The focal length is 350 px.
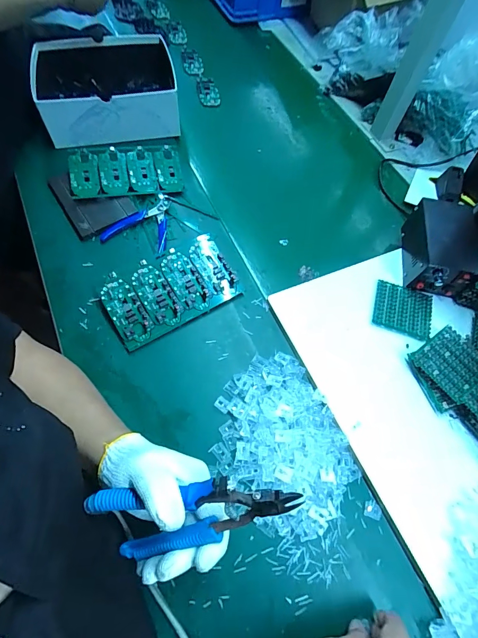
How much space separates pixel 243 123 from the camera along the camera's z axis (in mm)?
786

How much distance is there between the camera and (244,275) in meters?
0.542

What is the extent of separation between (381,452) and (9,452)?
43.2 cm

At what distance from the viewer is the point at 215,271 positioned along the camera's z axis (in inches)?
20.67

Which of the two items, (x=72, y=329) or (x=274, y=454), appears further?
(x=72, y=329)

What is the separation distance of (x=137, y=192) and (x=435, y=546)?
2.082ft

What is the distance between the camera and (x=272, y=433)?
43.0cm

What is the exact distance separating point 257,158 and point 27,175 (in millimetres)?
481

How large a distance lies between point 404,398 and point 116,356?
15.89 inches

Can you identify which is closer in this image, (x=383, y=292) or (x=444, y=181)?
(x=383, y=292)

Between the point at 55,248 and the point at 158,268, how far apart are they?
159 mm

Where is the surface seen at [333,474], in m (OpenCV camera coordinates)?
(0.112, 0.184, 0.417)

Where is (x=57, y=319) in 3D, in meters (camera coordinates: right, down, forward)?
(-0.253, 0.000, 0.489)

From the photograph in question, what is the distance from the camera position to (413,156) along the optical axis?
74.5cm

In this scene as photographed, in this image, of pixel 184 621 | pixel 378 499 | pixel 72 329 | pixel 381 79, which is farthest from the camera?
pixel 381 79

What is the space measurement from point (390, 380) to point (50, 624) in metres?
0.457

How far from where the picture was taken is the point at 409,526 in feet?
1.390

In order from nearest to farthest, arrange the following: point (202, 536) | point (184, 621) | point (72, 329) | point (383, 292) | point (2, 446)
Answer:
point (2, 446)
point (202, 536)
point (184, 621)
point (72, 329)
point (383, 292)

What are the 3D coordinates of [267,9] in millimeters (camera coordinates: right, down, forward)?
(84, -917, 1042)

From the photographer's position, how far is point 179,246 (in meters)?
0.553

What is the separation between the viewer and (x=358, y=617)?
1.224 ft

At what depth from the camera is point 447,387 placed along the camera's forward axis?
0.468 meters

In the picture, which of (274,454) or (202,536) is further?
(274,454)
